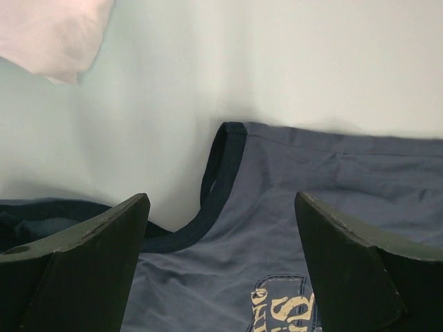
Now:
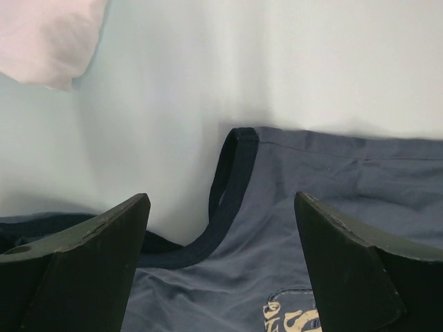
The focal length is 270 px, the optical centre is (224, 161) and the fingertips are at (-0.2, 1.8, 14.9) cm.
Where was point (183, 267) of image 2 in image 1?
[175, 250]
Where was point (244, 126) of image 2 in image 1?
[234, 121]
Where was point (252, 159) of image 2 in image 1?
[241, 151]
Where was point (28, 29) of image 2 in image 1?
[41, 27]
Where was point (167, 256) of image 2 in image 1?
[160, 240]
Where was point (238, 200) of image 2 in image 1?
[228, 188]
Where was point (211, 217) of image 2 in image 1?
[202, 203]
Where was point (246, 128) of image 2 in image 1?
[236, 122]
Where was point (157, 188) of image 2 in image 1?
[151, 178]
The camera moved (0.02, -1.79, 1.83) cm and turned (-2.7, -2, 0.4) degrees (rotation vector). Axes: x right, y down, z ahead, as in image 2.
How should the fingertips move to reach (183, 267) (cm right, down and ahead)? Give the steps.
Same point in image 1: (175, 250)
Lens distortion: small
Without the rotation = (175, 250) rotated by (2.7, 2, -0.4) degrees = (186, 236)
Parallax in y = 236 - 267 = -31 px
Pixels from centre = 236 - 161 = 75 px
Depth = (focal length × move down - pixels from centre × move ahead) / parallax = (270 × (-1.79) - 75 × 1.83) / (-31) = (-483.3 - 137.25) / (-31) = -620.55 / (-31) = 20.0 cm
Right of the camera ≈ -3.1 cm
Down from the camera ≈ 8.0 cm
From the fingertips = (right, down, depth) - fingertips = (-3.1, 8.0, 20.0) - (-0.2, 1.8, 14.9) = (-2.9, 6.2, 5.1) cm
Would closing now pinch that exact spot? no
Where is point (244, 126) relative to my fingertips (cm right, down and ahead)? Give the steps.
Same point in image 1: (234, 121)
Lens distortion: small
Without the rotation = (234, 121) rotated by (2.7, 2, -0.4) degrees = (243, 108)
Parallax in y = 108 - 126 = -18 px
Pixels from centre = 108 - 161 = -53 px
Depth = (focal length × move down - pixels from centre × move ahead) / parallax = (270 × (-1.79) - (-53) × 1.83) / (-18) = (-483.3 - (-96.99)) / (-18) = -386.31 / (-18) = 21.5 cm
Right of the camera = (x - centre x) × depth / focal length = (244 - 224) × 21.5 / 270 = 1.6 cm
Down from the camera = (y - centre y) × depth / focal length = (126 - 161) × 21.5 / 270 = -2.8 cm
From the fingertips = (right, down, depth) - fingertips = (1.6, -2.8, 21.5) - (-0.2, 1.8, 14.9) = (1.8, -4.6, 6.6) cm
Would closing now pinch that exact spot? no
